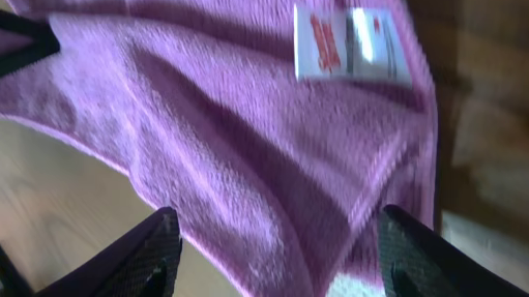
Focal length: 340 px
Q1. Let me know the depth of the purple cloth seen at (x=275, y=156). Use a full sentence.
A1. Measured from the camera, the purple cloth is 12.2 cm away.

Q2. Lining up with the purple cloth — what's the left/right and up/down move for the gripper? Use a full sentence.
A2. The planar move that aligns the end effector with the purple cloth is 0.0 cm to the right and 0.5 cm up.

